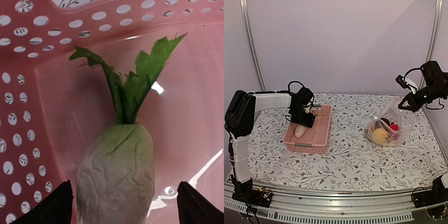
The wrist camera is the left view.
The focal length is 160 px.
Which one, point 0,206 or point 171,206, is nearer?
point 0,206

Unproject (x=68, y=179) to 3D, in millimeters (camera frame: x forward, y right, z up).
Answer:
(133, -40, -61)

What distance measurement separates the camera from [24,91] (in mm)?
115

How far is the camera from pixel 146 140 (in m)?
0.091

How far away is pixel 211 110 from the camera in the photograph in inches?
4.27

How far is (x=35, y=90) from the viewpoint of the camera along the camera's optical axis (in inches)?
5.02

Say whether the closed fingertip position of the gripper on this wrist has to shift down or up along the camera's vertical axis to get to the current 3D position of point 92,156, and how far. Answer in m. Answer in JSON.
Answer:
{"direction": "up", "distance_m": 0.026}

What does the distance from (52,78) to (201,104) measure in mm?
123

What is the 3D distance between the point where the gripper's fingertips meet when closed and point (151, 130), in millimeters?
49

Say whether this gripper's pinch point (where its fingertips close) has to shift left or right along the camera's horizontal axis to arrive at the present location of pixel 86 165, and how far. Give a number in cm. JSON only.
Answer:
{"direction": "left", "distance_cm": 2.3}

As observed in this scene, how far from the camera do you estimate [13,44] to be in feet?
0.275

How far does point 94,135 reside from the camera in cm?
12.5

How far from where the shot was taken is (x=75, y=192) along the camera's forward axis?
0.133 meters

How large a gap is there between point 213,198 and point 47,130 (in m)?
0.166

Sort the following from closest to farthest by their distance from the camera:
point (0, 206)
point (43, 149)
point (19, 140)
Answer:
point (0, 206)
point (19, 140)
point (43, 149)

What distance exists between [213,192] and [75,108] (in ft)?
0.474

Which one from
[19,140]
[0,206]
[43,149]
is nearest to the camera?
[0,206]

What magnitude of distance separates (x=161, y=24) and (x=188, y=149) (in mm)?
100

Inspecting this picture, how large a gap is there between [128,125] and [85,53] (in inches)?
2.70

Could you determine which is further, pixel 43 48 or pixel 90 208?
pixel 43 48

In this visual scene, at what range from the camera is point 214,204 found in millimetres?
113

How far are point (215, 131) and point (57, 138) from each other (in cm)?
13.2

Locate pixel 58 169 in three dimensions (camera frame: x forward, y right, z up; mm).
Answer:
(133, -49, -52)

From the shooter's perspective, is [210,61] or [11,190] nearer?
[11,190]

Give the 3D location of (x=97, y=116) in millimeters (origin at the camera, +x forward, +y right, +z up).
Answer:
(123, -11, -3)

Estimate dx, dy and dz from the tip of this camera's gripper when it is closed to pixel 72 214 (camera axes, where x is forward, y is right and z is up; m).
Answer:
(0.032, -0.046, -0.045)

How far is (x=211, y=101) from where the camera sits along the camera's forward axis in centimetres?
10.8
